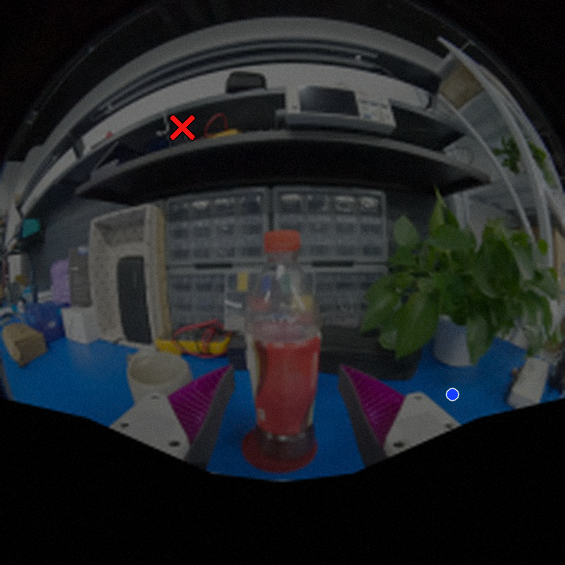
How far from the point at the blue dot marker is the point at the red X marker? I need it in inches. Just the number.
36.2
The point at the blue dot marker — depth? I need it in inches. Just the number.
9.9
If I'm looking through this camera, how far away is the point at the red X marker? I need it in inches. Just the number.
19.1
